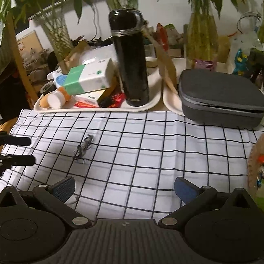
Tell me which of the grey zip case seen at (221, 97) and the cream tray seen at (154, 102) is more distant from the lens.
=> cream tray
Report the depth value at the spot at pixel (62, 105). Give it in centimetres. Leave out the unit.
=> 41.4
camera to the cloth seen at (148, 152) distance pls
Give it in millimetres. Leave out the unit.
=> 302
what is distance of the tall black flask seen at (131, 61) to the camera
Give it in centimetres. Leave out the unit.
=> 29.9
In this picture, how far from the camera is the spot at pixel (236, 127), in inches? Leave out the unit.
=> 11.4
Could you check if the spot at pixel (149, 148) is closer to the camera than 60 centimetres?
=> Yep
